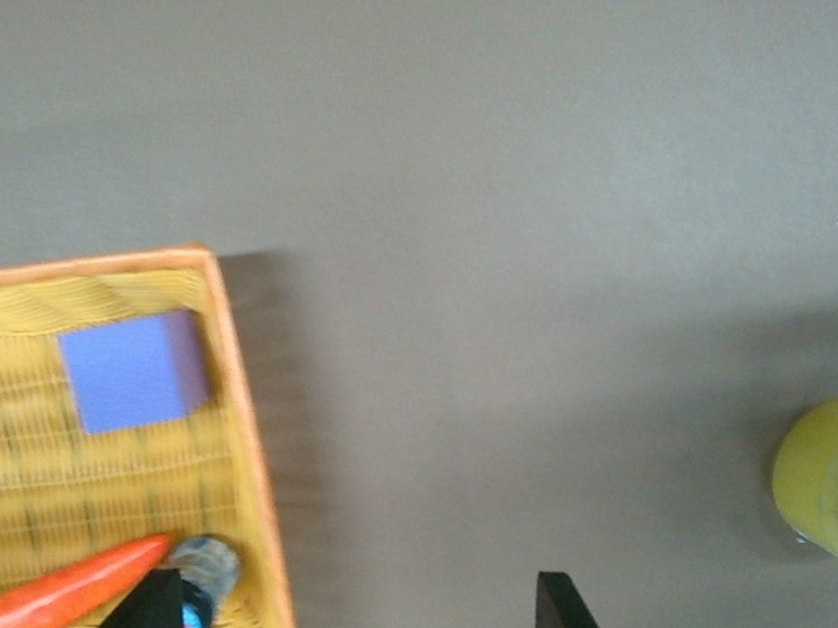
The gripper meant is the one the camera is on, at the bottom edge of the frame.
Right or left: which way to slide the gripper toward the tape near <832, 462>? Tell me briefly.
Right, that's it.
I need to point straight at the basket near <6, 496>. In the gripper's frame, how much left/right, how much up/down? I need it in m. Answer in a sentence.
It's 0.265 meters to the left and 0.043 meters down.
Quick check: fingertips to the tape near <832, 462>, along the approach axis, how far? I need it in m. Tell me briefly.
Still 0.211 meters.
